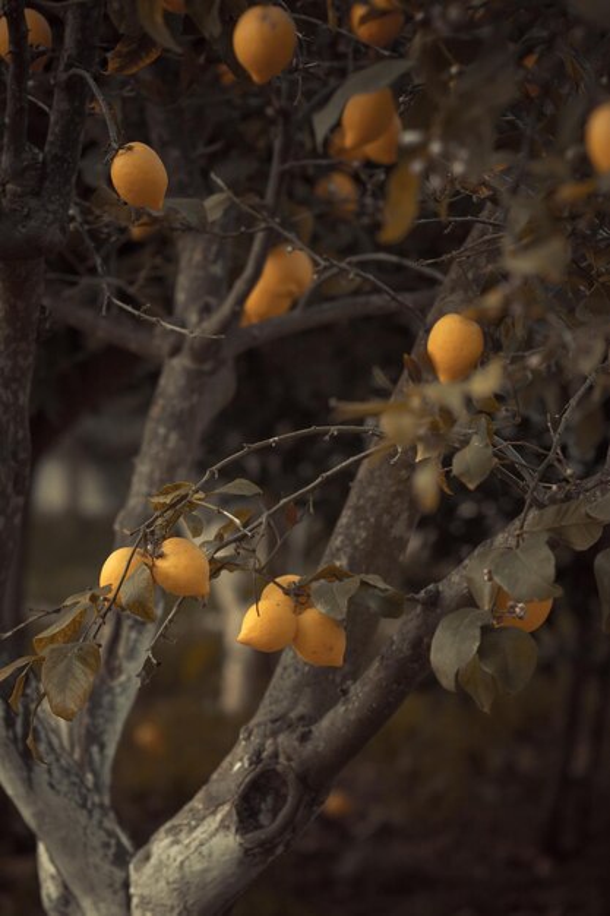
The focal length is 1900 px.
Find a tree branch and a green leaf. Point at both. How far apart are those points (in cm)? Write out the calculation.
Tree branch: at (324, 318), depth ≈ 301.6 cm
Green leaf: at (354, 88), depth ≈ 189.6 cm
Gap in the image plane ≈ 14.8 cm
Depth gap = 301.6 − 189.6 = 112.0 cm
Distance = √(gap in the image plane² + depth gap²) = √(14.8² + 112.0²) = 113.0 cm
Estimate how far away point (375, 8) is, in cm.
195.3
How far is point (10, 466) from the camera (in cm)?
251.4
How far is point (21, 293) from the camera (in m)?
2.373
